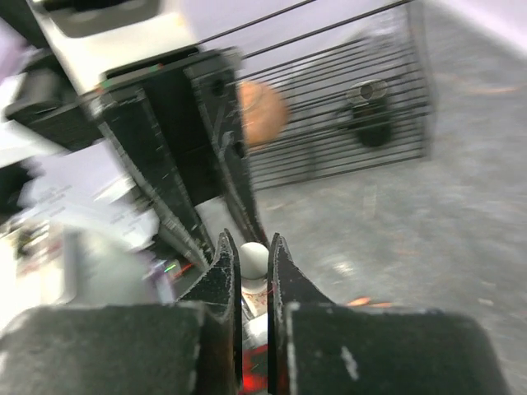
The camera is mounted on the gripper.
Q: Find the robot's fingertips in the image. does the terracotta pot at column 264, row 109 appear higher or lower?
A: Higher.
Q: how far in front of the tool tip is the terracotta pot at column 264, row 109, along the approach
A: 37.7 cm.
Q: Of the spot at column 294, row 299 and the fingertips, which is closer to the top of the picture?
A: The fingertips.
